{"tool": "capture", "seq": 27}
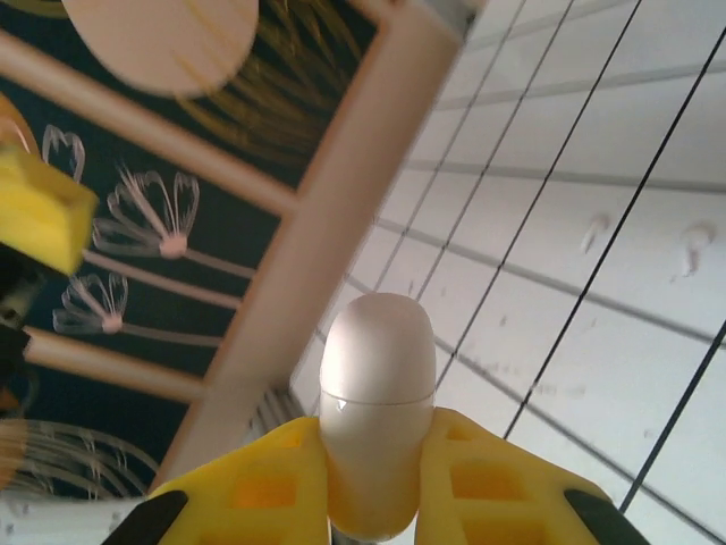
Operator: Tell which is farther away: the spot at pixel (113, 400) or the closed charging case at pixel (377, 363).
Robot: the spot at pixel (113, 400)
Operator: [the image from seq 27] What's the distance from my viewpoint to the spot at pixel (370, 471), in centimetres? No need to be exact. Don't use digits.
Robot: eight centimetres
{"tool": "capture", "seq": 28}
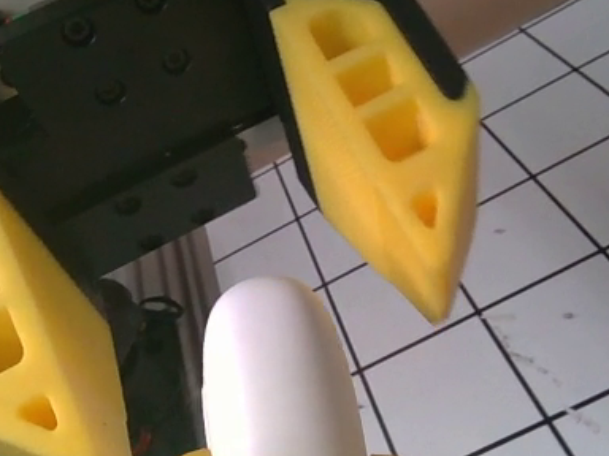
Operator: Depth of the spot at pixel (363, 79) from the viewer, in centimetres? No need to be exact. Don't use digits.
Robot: twelve centimetres
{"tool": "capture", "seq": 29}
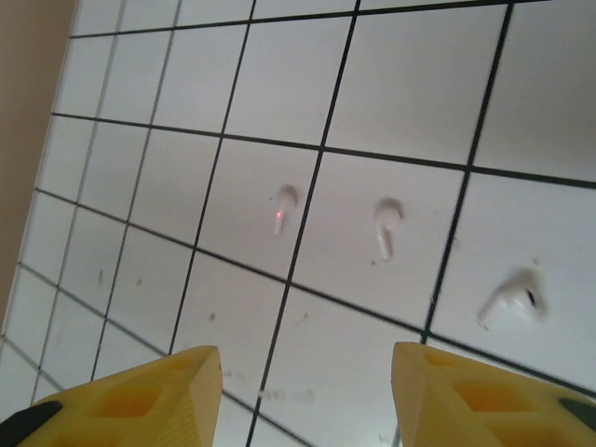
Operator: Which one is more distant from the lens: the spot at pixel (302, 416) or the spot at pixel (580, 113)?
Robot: the spot at pixel (302, 416)
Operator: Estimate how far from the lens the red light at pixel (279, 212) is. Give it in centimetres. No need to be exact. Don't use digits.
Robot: twenty-eight centimetres
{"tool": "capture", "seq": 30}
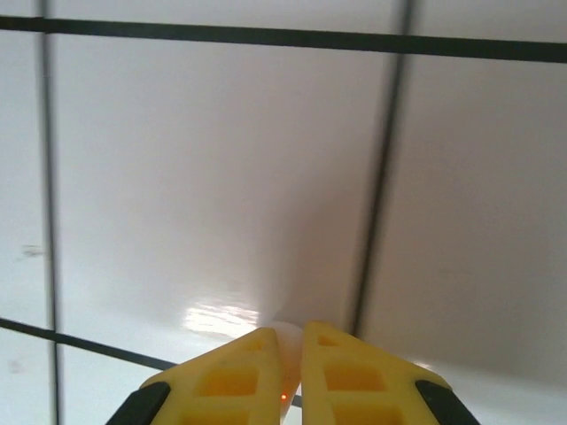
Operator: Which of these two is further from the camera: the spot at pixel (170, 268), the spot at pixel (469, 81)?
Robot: the spot at pixel (170, 268)
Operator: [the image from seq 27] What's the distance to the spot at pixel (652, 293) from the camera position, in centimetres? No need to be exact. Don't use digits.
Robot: thirty-two centimetres
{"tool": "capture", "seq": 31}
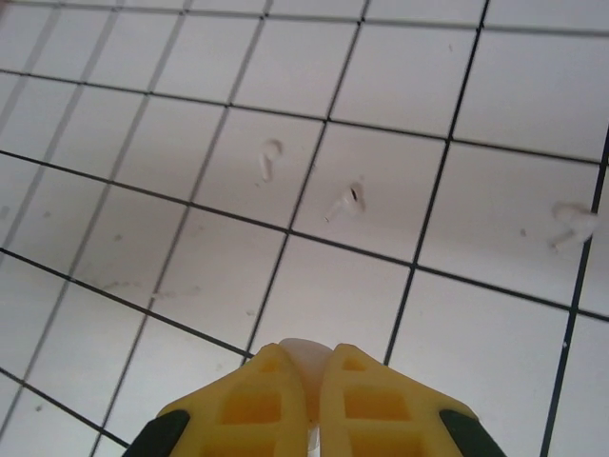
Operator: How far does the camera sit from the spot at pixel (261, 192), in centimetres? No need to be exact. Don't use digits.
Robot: thirty-two centimetres
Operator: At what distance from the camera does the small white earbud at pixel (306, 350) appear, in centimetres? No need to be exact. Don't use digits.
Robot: nine centimetres
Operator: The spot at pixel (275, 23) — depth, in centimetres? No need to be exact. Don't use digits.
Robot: thirty-six centimetres
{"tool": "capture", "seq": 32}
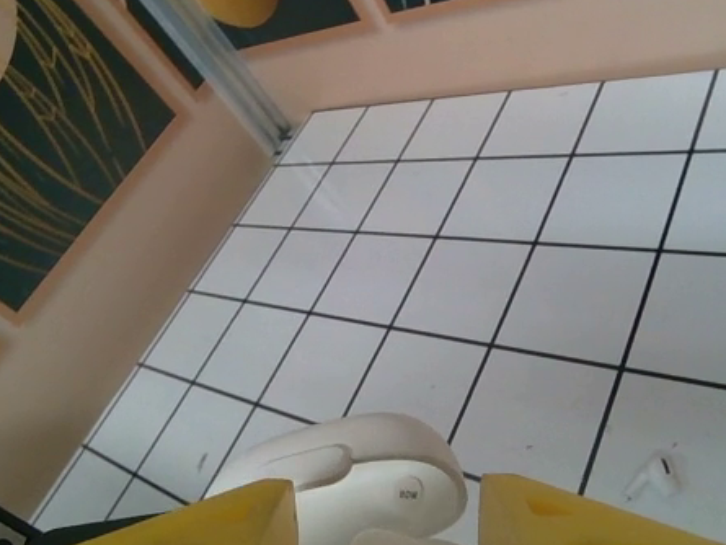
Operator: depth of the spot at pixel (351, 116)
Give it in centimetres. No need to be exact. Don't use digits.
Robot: eighty-two centimetres
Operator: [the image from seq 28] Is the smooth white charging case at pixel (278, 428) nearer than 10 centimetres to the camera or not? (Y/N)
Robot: Y
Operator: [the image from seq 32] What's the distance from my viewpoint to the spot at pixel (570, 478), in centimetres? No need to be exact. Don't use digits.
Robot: forty centimetres
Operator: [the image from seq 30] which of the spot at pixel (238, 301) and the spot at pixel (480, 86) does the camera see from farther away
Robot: the spot at pixel (238, 301)
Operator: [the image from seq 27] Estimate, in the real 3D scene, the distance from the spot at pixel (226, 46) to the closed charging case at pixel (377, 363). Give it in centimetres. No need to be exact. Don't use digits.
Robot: seventy centimetres
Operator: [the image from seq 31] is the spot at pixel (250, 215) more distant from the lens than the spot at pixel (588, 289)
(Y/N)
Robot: Y
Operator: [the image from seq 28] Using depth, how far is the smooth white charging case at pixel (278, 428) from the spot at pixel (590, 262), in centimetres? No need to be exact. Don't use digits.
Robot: forty-four centimetres
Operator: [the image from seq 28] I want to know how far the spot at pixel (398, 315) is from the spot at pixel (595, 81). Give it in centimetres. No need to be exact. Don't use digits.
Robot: twenty-nine centimetres
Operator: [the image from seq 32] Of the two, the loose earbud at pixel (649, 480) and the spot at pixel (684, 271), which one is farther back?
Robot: the spot at pixel (684, 271)
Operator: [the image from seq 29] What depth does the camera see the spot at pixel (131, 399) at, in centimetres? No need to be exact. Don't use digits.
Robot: seven centimetres
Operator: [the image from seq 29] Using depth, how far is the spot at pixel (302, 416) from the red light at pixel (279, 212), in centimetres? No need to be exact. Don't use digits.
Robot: fourteen centimetres
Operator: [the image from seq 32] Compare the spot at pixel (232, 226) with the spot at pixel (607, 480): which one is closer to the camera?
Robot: the spot at pixel (607, 480)
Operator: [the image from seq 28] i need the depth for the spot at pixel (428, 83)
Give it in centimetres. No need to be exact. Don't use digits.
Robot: eleven centimetres
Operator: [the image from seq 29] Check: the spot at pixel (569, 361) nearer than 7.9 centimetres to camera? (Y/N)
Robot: N
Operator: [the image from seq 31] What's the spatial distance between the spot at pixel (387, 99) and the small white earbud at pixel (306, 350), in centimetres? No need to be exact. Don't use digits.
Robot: twenty-seven centimetres
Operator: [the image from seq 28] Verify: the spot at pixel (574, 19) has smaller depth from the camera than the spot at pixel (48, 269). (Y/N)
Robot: N
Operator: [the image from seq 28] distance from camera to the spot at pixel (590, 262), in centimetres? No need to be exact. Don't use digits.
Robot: forty-six centimetres
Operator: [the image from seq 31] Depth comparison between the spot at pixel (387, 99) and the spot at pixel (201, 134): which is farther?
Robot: the spot at pixel (201, 134)
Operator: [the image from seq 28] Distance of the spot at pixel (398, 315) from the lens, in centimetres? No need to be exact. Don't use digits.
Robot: fifty centimetres
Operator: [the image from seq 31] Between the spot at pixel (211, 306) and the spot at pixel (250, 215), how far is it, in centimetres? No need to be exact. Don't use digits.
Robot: eight centimetres
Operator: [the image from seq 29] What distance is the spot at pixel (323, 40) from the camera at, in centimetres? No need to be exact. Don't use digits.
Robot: twenty-seven centimetres
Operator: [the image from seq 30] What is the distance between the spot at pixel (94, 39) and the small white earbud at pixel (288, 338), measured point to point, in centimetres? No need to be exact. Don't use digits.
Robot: ten centimetres
